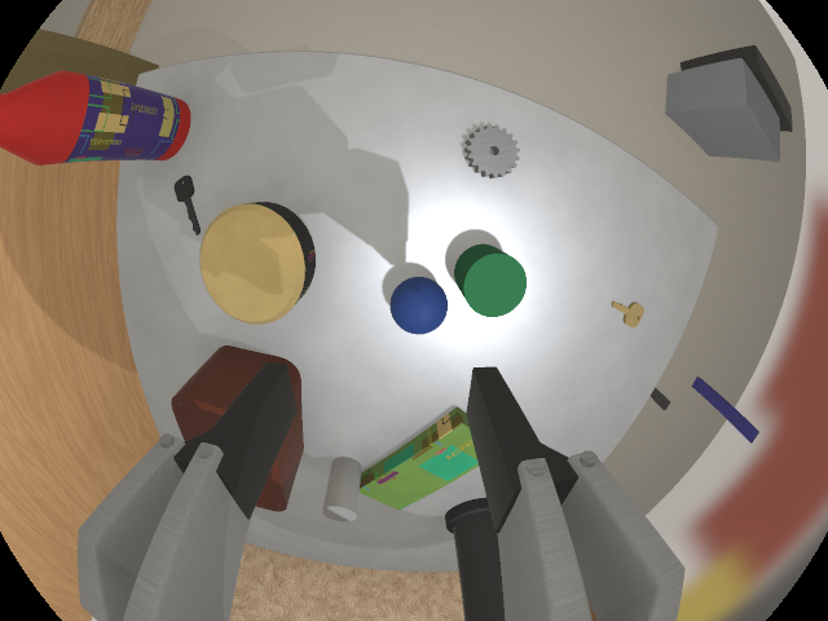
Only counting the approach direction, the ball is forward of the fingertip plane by 81 mm.
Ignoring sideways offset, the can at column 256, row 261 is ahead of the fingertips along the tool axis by 81 mm.
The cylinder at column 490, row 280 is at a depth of 180 mm.
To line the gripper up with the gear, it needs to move 74 mm right.
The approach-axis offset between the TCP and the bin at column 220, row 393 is 54 mm.
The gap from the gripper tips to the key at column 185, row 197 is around 222 mm.
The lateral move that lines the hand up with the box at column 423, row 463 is 25 mm right.
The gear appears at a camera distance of 170 mm.
